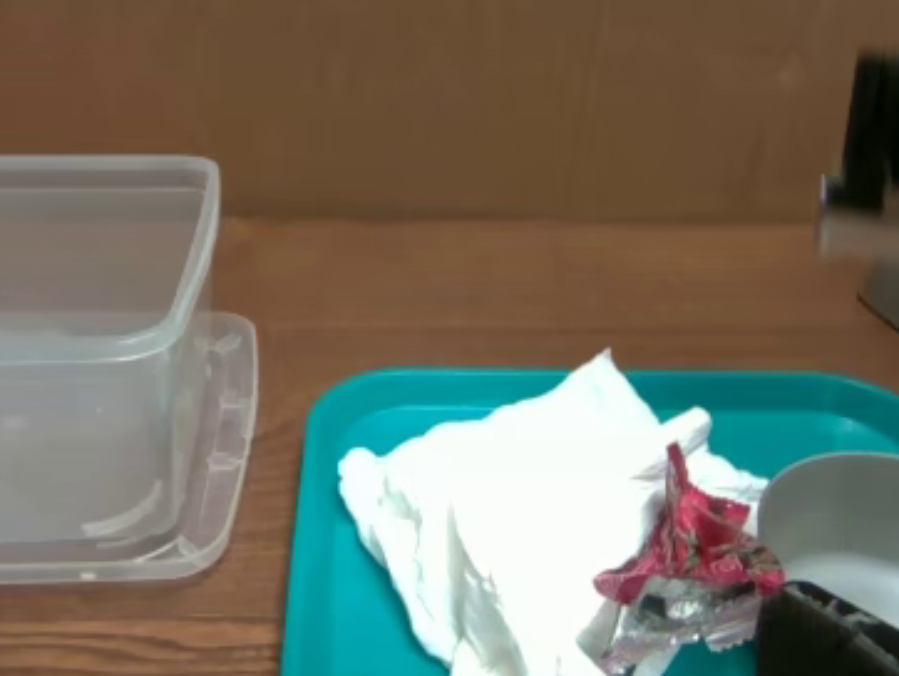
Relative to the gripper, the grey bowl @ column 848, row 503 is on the right.
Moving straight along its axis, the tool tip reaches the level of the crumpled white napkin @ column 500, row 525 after 0.17m.
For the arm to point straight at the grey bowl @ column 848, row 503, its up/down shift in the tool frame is 0.12m down.
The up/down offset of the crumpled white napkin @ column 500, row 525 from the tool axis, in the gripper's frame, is 0.13m down.
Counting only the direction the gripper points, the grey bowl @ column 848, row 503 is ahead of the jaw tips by 0.17m.
